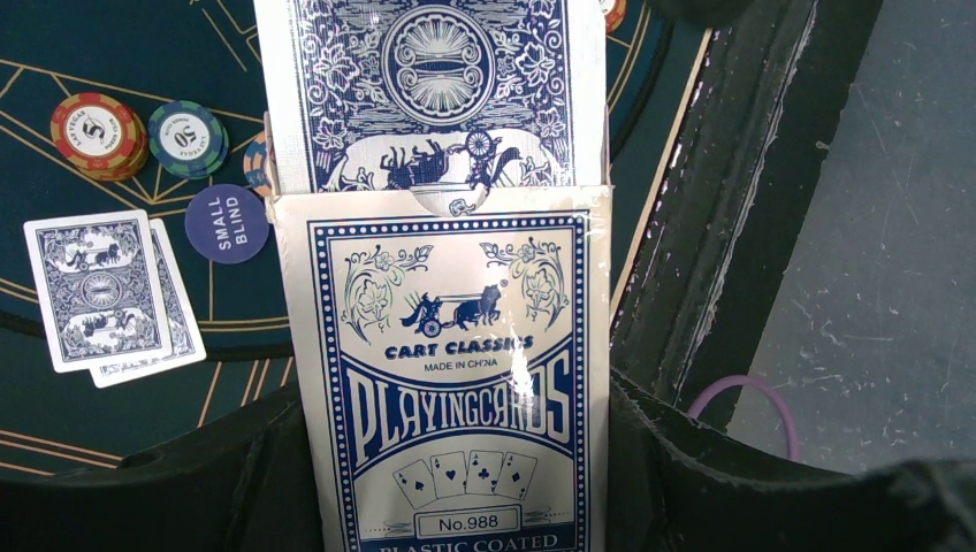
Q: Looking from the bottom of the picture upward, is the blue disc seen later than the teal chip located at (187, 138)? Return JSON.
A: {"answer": "no"}
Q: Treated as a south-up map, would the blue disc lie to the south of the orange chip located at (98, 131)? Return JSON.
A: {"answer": "no"}
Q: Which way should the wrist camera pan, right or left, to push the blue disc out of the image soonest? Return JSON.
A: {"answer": "right"}
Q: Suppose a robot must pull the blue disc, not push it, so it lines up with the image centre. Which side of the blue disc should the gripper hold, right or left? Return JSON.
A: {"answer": "right"}
